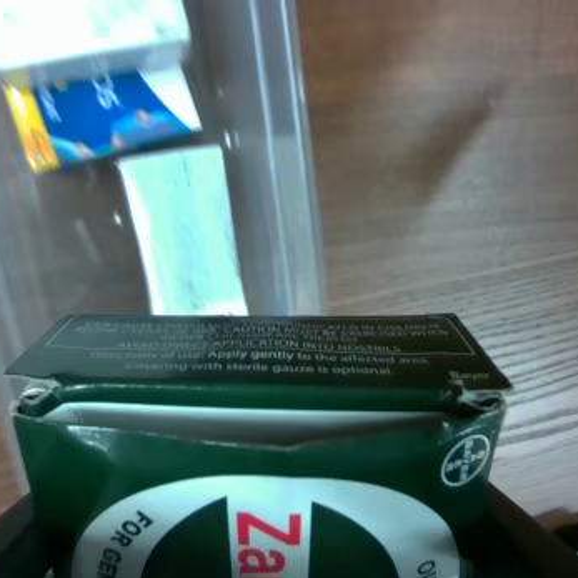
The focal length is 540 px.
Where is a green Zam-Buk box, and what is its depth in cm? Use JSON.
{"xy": [257, 450], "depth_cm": 6.5}
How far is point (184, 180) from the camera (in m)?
0.269
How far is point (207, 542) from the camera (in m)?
0.071
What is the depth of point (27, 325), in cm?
29.0
